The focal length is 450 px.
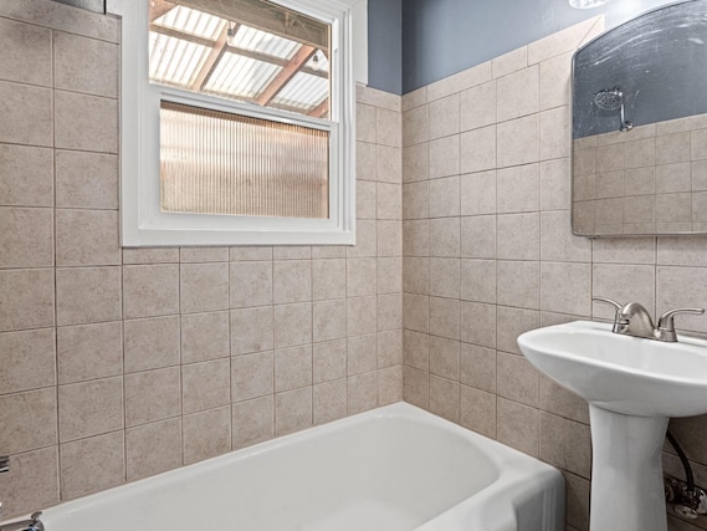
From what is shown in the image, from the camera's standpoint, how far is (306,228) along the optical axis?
2.04 meters

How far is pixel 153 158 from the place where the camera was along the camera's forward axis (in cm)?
165

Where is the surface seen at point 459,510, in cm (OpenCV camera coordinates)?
(32, 74, 135)

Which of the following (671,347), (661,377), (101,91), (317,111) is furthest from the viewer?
(317,111)

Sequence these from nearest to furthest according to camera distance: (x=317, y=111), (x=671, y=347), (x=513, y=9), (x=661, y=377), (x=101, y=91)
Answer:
(x=661, y=377) → (x=671, y=347) → (x=101, y=91) → (x=513, y=9) → (x=317, y=111)

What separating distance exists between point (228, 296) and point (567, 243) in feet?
4.28

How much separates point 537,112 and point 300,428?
164cm

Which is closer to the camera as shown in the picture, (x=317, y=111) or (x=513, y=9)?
(x=513, y=9)

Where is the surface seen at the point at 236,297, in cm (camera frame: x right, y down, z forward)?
(-47, 13, 180)

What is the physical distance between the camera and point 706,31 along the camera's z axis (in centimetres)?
126

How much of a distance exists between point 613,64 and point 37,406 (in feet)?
7.08

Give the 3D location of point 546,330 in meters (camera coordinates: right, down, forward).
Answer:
(0.64, 0.22, 1.49)

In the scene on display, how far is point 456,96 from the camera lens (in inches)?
79.4

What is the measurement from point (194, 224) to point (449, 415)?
56.3 inches

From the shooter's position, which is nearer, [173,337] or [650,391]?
[650,391]

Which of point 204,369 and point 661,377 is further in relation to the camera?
point 204,369

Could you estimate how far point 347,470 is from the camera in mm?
1988

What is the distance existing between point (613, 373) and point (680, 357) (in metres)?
0.35

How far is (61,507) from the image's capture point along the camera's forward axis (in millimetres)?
1439

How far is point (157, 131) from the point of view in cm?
166

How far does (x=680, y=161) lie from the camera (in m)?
1.33

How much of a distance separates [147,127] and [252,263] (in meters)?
0.63

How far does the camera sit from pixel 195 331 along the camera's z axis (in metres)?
1.71
